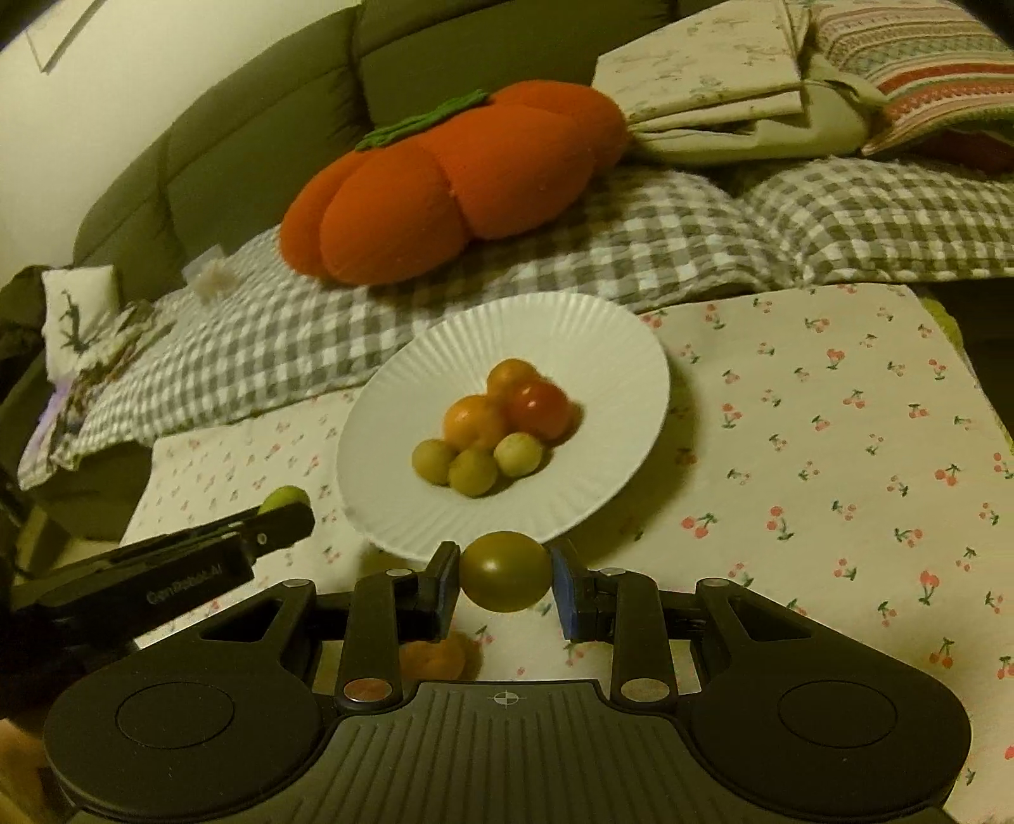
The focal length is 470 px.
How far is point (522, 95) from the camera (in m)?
0.346
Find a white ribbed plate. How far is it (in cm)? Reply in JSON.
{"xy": [582, 341], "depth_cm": 30.7}
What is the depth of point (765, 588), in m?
0.191
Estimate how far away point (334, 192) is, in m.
0.361
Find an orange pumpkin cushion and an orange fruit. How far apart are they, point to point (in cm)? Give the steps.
Orange pumpkin cushion: pixel (392, 224), depth ~ 32.5 cm
Orange fruit: pixel (473, 421), depth ~ 27.5 cm
Difference across the image ~ 16.6 cm
Depth difference = 32.5 - 27.5 = 5.0 cm
Distance = sqrt(difference across the image**2 + depth difference**2) = sqrt(16.6**2 + 5.0**2) = 17.3 cm
